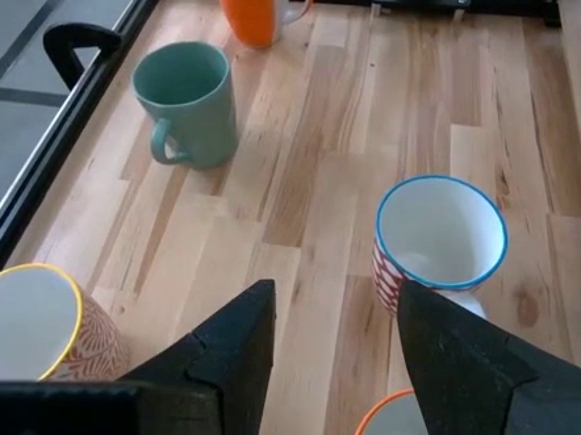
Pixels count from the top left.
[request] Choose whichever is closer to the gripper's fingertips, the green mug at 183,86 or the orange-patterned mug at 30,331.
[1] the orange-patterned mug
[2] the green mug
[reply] [1]
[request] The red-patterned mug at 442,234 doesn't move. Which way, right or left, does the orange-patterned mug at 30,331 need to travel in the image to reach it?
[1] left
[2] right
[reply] [2]
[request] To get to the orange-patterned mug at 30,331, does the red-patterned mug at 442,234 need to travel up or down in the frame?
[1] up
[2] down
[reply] [2]
